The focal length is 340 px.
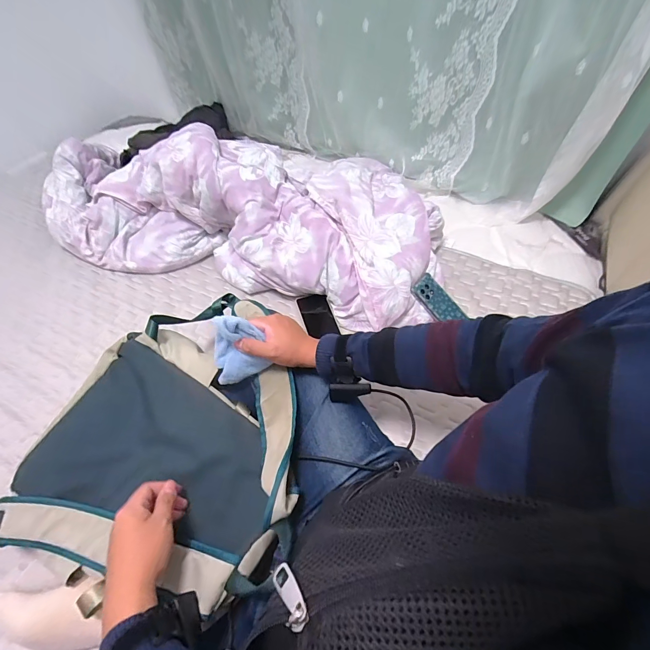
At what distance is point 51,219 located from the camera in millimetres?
1011

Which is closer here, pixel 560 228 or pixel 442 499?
pixel 442 499

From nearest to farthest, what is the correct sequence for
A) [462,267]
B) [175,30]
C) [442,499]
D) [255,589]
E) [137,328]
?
[442,499] < [255,589] < [137,328] < [462,267] < [175,30]

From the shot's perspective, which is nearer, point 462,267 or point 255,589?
point 255,589

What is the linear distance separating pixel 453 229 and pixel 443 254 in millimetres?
125

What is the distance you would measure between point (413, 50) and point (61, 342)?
120.3 cm

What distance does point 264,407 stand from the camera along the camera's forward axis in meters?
0.56

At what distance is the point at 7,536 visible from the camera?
20.32 inches

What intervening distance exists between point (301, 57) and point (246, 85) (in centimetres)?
26.3

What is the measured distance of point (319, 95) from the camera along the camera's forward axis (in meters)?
1.11

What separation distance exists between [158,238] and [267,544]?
0.80m

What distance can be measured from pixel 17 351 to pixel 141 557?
2.339 feet

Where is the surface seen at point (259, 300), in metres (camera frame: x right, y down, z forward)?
(-0.171, -0.065, 0.902)

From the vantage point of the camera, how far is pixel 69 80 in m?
1.61

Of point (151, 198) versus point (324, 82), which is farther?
point (324, 82)

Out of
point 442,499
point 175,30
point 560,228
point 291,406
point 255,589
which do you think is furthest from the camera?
point 175,30

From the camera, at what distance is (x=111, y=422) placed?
0.58 meters

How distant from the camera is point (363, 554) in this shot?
201 millimetres

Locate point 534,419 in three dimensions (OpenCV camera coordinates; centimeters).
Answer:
(13.9, 6.3, 22.8)

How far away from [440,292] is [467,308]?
9.7 cm

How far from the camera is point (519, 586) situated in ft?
0.47

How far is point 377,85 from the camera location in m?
1.10

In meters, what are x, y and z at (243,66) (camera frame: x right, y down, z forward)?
(-0.287, -0.913, 1.215)
